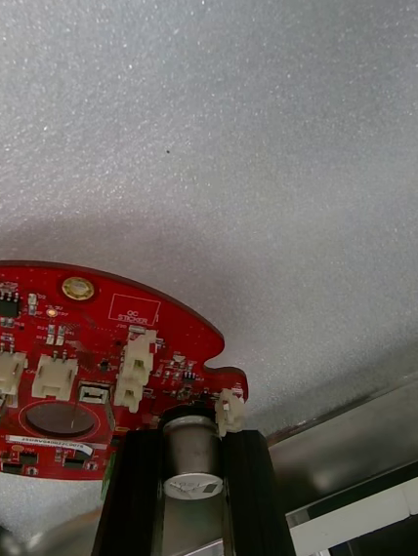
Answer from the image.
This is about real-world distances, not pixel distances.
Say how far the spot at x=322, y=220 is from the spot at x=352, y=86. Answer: 3.2cm
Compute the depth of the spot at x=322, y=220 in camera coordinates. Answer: 9.8cm
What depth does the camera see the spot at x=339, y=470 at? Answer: 12.5cm
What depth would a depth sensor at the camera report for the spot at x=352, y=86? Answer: 8.2cm
